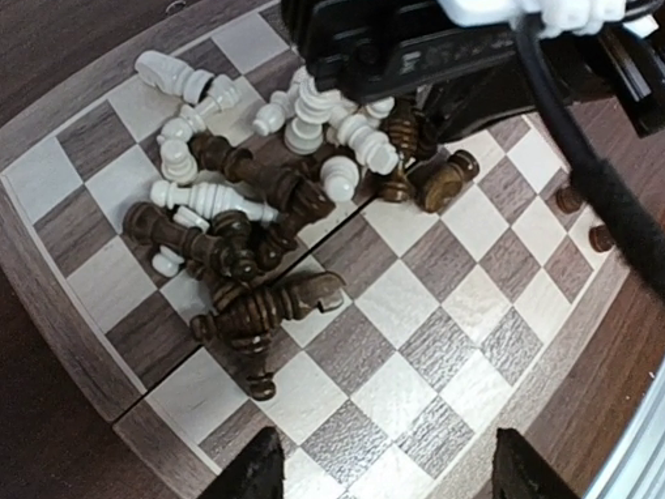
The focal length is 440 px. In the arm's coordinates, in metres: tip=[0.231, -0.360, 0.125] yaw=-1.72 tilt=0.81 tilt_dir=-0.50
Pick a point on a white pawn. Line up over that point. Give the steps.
White pawn: at (340, 171)
Where the gripper would land: (317, 410)
Offset right in the image ≈ 0.000 m
Offset up in the image ≈ 0.097 m
Image right, in the arm's axes = (cos(yaw), sin(yaw)) = (cos(-1.72), sin(-1.72)) = (-0.149, -0.989)
Image up, in the arm's axes = (-sin(yaw), cos(yaw)) = (0.989, -0.149)
Move = offset right * image right + offset up * image up = 0.000 * (-0.149, -0.989) + 0.097 * (0.989, -0.149) = (0.096, -0.014) m
Goal = tip + move = (0.231, -0.360) + (0.096, -0.014) = (0.327, -0.374) m
Length of the move = sqrt(0.096^2 + (-0.014)^2) = 0.097 m
Already lined up (within 0.02 m)? 0.097 >= 0.02, so no
